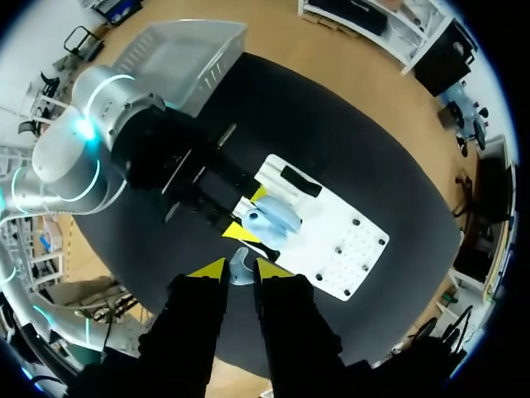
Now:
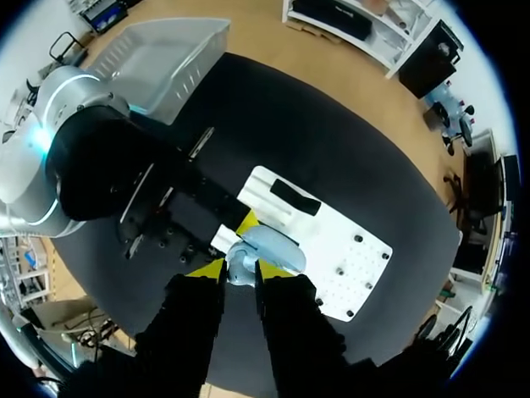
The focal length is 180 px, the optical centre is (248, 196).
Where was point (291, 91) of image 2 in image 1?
[302, 90]
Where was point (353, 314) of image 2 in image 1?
[350, 294]
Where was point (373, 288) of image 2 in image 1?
[370, 271]
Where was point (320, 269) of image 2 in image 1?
[321, 247]
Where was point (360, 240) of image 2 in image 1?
[357, 223]
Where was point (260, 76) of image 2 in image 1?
[275, 76]
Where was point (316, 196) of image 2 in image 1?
[319, 181]
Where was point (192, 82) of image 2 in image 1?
[215, 79]
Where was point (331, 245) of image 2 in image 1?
[331, 225]
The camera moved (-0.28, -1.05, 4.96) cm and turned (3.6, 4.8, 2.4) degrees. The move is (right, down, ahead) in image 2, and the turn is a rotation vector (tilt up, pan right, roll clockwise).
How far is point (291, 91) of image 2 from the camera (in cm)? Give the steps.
Same point in image 1: (302, 90)
Lens distortion: too large to triangulate
Depth by eye: about 27.0 cm
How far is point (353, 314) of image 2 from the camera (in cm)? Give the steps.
Same point in image 1: (350, 294)
Lens distortion: too large to triangulate
Depth by eye: about 23.0 cm
